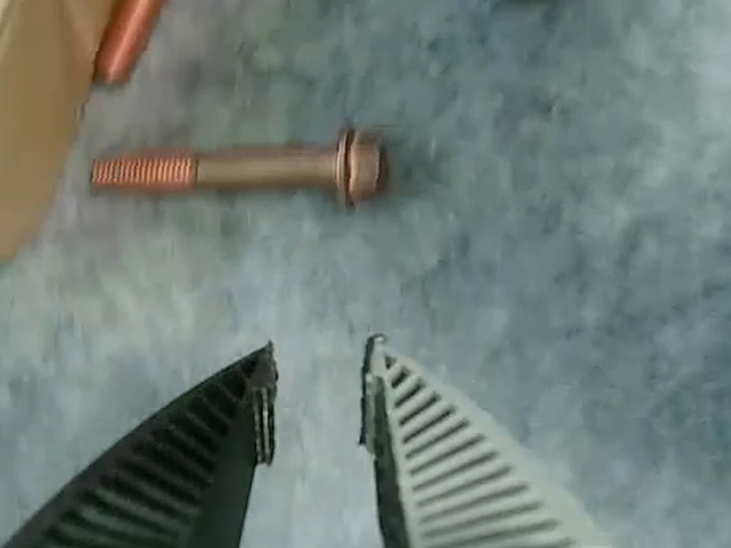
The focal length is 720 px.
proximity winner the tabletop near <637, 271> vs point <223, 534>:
point <223, 534>
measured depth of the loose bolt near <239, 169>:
18.0 centimeters
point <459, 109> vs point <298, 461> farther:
point <298, 461>
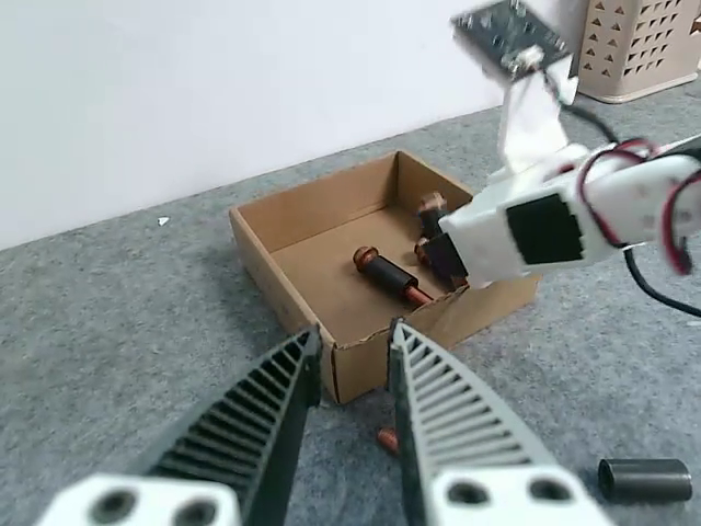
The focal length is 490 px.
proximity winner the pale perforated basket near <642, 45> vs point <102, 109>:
point <102, 109>
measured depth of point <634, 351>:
29.6 centimeters
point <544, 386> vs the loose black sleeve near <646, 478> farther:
point <544, 386>
